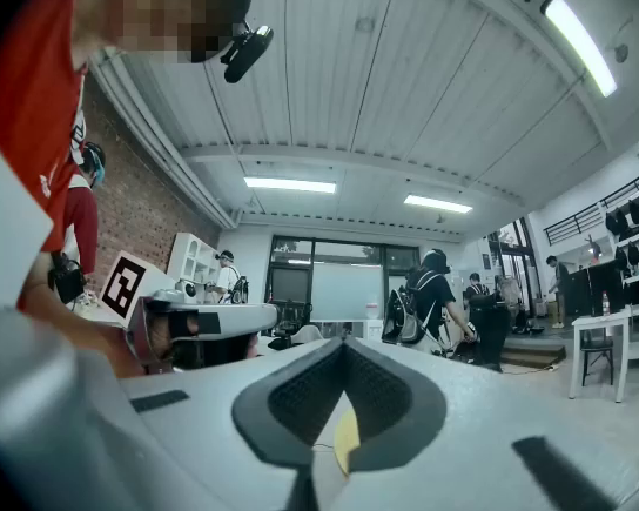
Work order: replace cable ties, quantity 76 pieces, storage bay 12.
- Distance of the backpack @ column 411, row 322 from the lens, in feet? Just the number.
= 3.6
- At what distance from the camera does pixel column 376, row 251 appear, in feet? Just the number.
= 14.1
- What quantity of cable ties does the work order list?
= 76 pieces
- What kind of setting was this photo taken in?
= A large indoor workspace
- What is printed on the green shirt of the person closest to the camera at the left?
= The shirt of the closest person at the left is red, not green.
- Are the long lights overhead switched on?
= Yes, the long overhead lights are glowing.
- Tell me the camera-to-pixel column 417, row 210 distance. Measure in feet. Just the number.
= 10.8
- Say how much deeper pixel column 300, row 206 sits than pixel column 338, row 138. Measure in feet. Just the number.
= 5.6
